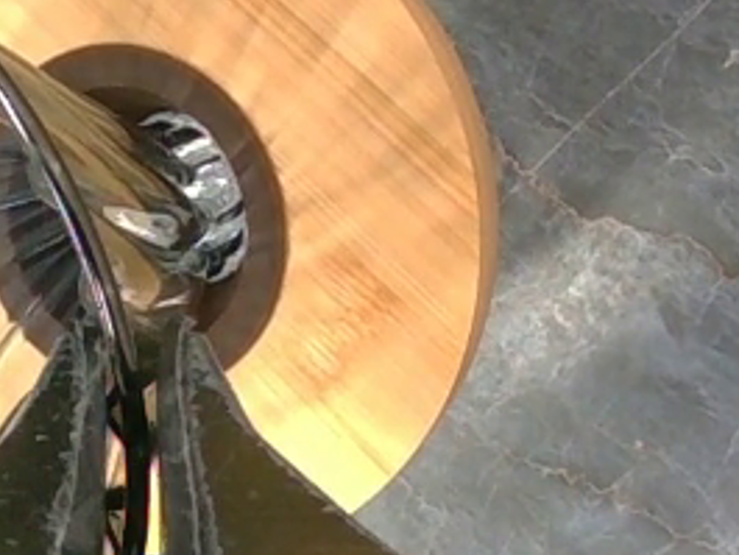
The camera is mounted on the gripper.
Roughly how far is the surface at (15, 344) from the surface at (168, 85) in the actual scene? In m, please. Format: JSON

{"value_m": 0.05}

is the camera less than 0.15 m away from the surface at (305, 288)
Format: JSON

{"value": false}

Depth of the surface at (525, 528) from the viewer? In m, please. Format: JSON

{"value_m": 0.29}

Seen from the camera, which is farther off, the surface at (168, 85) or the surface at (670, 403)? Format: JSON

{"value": "surface at (670, 403)"}

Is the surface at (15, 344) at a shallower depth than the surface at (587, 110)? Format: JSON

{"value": true}

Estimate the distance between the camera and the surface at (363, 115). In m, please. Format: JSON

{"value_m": 0.18}

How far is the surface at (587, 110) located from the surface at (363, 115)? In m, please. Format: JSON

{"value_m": 0.10}

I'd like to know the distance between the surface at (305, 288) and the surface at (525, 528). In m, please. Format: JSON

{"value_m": 0.12}

